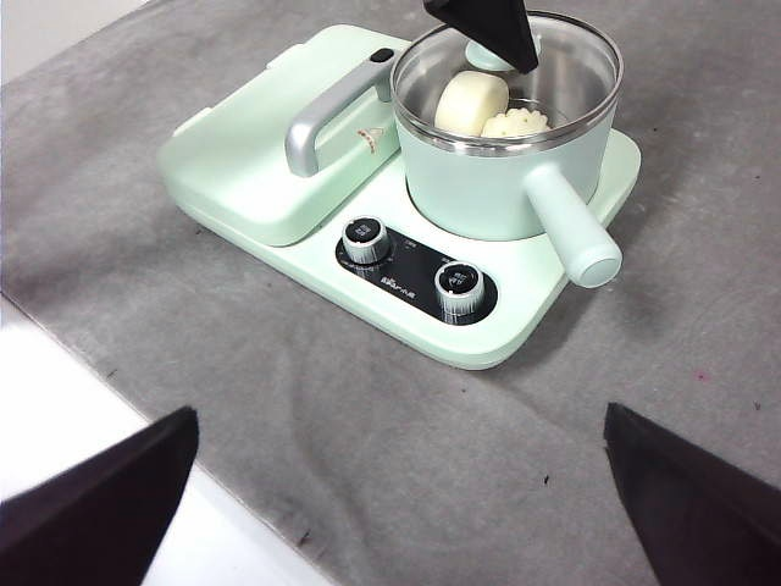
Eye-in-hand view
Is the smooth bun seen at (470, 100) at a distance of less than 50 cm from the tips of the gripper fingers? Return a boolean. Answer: true
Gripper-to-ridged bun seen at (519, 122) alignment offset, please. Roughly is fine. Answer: Go 9 cm right and 4 cm up.
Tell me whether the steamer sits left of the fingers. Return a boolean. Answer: false
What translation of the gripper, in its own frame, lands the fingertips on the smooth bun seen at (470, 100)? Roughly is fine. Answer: The gripper should go 5 cm right, 6 cm up and 32 cm forward.
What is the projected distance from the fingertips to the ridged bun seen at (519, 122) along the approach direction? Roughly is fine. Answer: About 31 cm, forward only.
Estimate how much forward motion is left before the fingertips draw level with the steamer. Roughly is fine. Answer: 26 cm forward.
